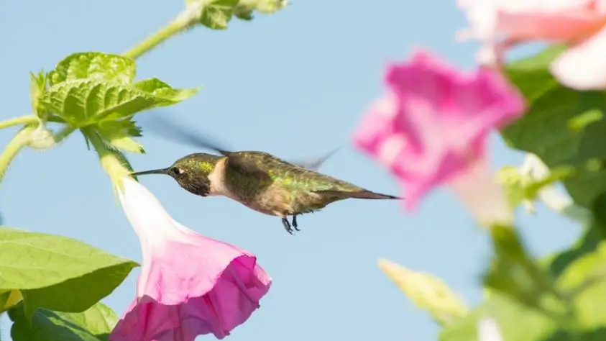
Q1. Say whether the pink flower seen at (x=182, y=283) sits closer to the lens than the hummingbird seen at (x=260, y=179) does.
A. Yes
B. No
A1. A

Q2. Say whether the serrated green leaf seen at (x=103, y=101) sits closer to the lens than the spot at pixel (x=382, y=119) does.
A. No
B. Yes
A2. A

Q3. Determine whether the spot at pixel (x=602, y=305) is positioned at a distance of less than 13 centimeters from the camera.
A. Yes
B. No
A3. B

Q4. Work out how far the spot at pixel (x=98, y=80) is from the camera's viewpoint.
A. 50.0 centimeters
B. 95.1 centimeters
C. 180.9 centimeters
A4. A

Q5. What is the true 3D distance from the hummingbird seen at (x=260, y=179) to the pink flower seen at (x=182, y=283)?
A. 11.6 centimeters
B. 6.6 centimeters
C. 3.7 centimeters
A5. A

